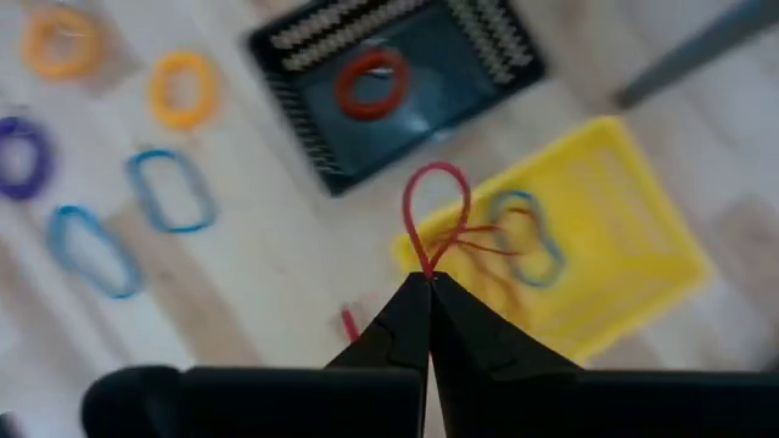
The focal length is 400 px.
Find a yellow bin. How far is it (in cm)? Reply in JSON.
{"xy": [637, 265], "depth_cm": 26.5}
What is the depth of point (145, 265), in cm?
27.8
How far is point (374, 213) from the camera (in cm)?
28.4
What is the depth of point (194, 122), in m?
0.28
